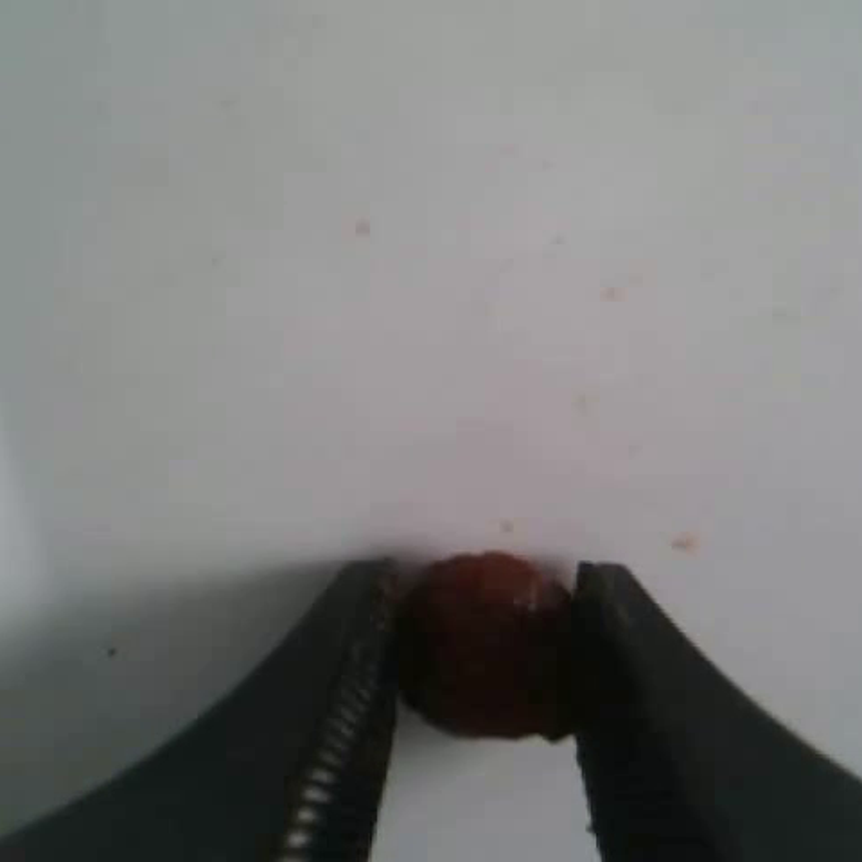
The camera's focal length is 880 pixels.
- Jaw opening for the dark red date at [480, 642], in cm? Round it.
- approx. 2 centimetres
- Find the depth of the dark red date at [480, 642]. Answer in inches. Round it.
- approx. 4 inches
